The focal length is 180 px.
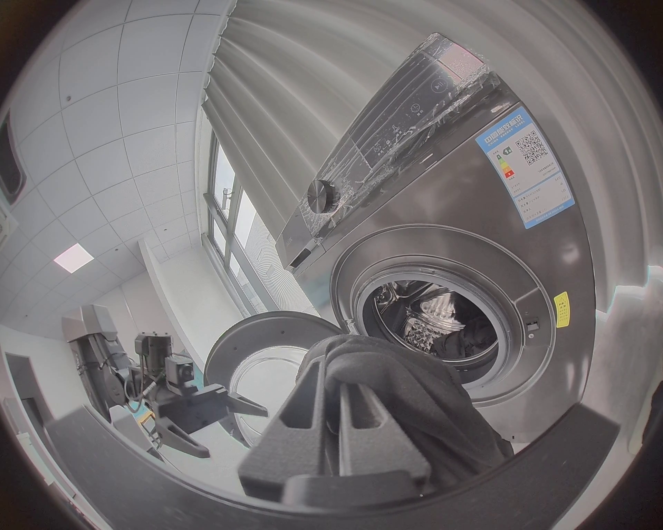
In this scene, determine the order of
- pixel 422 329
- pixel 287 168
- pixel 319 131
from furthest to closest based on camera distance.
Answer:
1. pixel 287 168
2. pixel 319 131
3. pixel 422 329

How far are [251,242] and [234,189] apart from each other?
741 millimetres

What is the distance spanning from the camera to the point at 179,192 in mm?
2081

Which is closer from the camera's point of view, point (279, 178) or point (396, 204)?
point (396, 204)

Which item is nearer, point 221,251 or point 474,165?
point 474,165

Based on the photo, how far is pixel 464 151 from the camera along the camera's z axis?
0.463ft

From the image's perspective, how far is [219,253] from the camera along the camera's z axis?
3.468 meters

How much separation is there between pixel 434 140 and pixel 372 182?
0.309ft

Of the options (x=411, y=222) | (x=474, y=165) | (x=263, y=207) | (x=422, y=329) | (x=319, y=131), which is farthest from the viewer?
(x=263, y=207)

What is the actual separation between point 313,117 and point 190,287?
12.651ft

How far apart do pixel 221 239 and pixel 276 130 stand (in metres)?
2.925

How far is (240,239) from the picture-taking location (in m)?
2.518

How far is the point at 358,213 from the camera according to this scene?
270mm

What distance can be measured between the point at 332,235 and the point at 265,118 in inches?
39.86

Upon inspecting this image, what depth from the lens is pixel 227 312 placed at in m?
3.287

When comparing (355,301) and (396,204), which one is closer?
(396,204)

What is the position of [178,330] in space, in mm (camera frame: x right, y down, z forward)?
(-2356, 1002, 2118)

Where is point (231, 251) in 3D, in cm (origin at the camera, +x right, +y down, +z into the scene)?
(-157.8, -21.9, 259.8)

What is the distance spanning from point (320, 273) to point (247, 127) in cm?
117.4

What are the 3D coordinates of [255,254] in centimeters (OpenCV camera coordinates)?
(-106.1, -15.1, 237.5)

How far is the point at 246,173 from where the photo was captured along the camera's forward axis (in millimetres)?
1138

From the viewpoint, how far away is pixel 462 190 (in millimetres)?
162

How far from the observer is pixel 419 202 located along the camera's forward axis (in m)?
0.203
